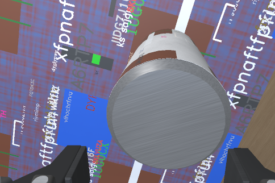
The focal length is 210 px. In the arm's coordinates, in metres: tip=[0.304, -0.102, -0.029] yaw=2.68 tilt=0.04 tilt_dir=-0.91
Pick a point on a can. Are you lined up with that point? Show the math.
Can: pixel (168, 104)
Going straight down, the gripper lands at: (158, 130)
Offset right in the picture ≈ 0.005 m
Offset up in the picture ≈ 0.016 m
Picture right, in the arm's axes = (cos(yaw), sin(yaw)) = (cos(2.68), sin(2.68)) = (-0.895, 0.445)
Picture up, in the arm's axes = (-sin(yaw), cos(yaw)) = (-0.445, -0.895)
Move = offset right · picture right + offset up · picture up = 0.005 · (-0.895, 0.445) + 0.016 · (-0.445, -0.895) = (-0.012, -0.012) m
Target = tip + move = (0.304, -0.102) + (-0.012, -0.012) = (0.292, -0.114) m
Length of the move = √((-0.012)² + (-0.012)²) = 0.017 m
Lined up (within 0.02 m)? 0.017 < 0.02, so yes
